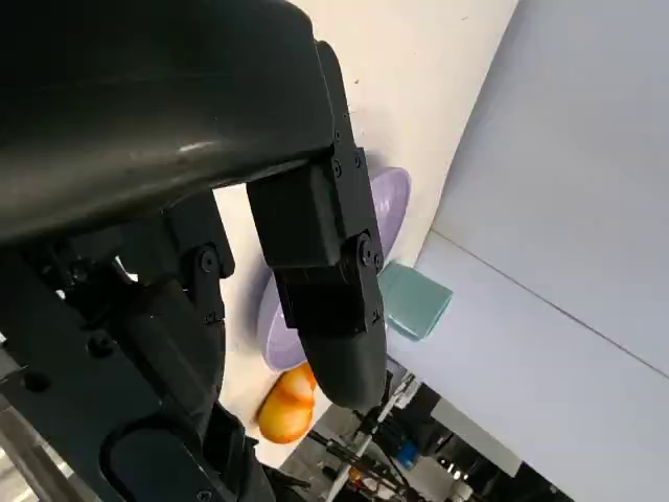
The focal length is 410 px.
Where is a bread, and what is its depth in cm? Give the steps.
Pixel: (290, 404)
Endpoints: (269, 390), (313, 417)
Size in the image = √((313 - 269)² + (417 - 390)²) = 52 px
Actual size ≈ 5.9 cm
Distance = focal length · actual size / size in the image = 410 · 5.9 / 52 = 46.5 cm
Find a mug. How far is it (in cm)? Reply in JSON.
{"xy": [416, 301], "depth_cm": 55.4}
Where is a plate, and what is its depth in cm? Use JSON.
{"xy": [389, 204], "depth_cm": 39.4}
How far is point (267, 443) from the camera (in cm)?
58.1
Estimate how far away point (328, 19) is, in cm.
20.9
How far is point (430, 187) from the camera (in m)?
0.56
